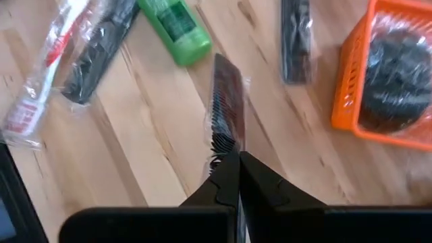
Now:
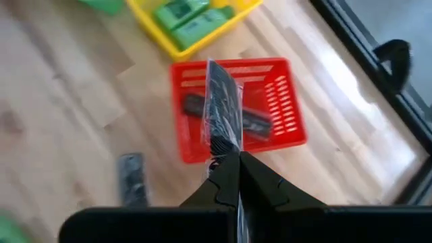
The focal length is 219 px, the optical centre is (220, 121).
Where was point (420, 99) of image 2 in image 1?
out of view
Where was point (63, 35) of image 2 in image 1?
out of view
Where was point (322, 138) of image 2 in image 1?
out of view
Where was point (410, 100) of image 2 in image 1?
out of view
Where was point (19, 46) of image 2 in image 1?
out of view
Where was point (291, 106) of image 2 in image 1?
out of view
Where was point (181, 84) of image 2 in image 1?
out of view
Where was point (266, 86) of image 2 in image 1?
out of view
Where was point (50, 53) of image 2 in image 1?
out of view
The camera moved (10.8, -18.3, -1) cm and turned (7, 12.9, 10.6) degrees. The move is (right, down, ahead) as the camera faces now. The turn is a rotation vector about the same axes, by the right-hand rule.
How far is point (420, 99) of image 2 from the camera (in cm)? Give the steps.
Match in image 1: out of view, so can't triangulate
Depth ≈ 41.0 cm
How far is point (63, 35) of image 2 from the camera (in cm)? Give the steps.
Match in image 1: out of view, so can't triangulate
Depth ≈ 28.1 cm
